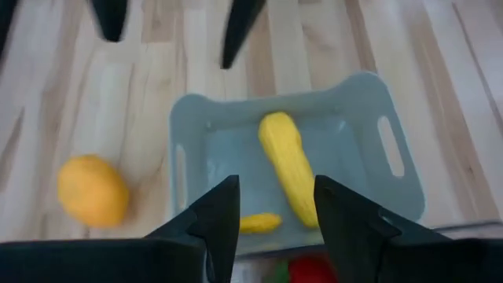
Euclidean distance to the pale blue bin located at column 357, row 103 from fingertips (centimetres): 19.5
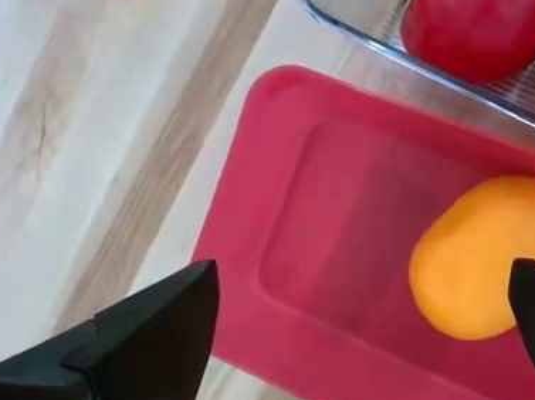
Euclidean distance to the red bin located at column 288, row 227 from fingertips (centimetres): 15.1
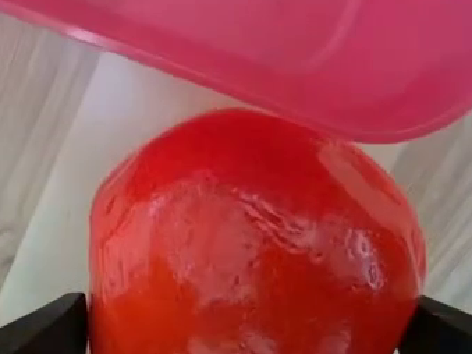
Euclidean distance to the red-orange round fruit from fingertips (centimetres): 2.9
